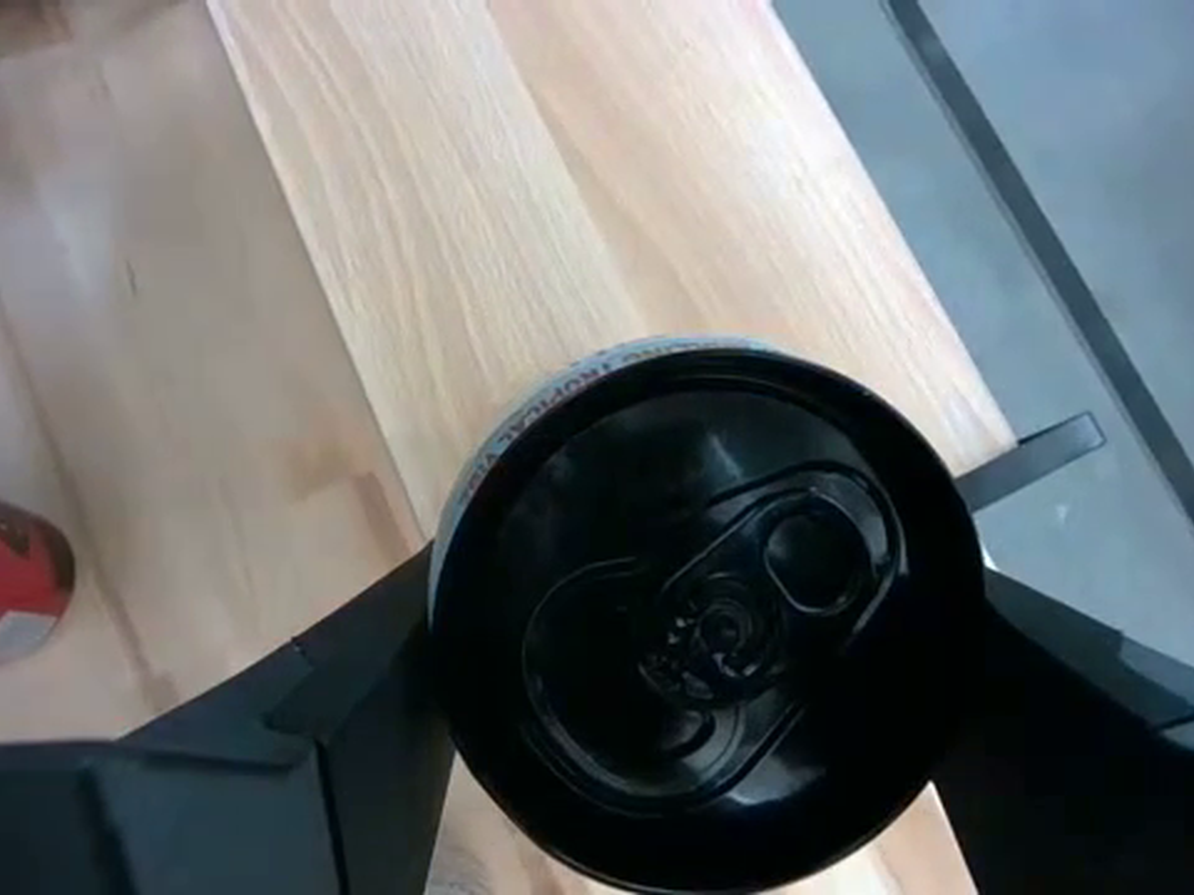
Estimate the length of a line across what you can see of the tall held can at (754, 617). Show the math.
Actual size ≈ 5.7 cm
Edges: (429, 617), (976, 617)
Size in pixels = 976 - 429 = 547 px
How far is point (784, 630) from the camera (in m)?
0.077
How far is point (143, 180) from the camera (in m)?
0.392
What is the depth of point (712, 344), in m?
0.075
